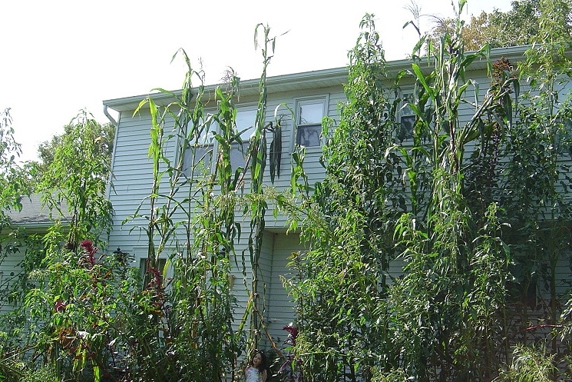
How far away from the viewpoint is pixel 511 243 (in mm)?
8032

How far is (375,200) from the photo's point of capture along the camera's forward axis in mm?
8463

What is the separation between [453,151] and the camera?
7.57m

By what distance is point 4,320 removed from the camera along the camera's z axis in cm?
1116

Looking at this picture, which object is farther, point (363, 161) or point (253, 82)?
point (253, 82)

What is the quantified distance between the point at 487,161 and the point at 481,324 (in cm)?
246

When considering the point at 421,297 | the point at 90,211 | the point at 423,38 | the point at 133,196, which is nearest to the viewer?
the point at 421,297

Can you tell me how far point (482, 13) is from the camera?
23.4 m

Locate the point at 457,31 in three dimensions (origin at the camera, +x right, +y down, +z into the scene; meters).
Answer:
(2.14, -2.00, 8.01)

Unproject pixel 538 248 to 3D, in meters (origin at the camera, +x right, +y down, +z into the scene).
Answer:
(3.11, 0.71, 7.78)

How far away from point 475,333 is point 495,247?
0.96 m

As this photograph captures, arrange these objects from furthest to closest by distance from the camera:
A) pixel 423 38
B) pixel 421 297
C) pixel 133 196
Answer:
1. pixel 133 196
2. pixel 423 38
3. pixel 421 297

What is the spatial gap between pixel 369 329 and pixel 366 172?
87.9 inches

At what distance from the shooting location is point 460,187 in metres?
7.12

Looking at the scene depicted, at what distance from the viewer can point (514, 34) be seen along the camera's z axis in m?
21.2

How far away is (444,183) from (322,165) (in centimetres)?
348

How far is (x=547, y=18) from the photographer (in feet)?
27.2

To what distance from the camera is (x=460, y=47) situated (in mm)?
7977

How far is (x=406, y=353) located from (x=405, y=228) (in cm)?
145

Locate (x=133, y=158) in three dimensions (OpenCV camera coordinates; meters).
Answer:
(-3.10, -0.65, 13.17)

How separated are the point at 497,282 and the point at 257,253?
3.50 metres

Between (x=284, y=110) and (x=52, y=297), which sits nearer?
(x=52, y=297)
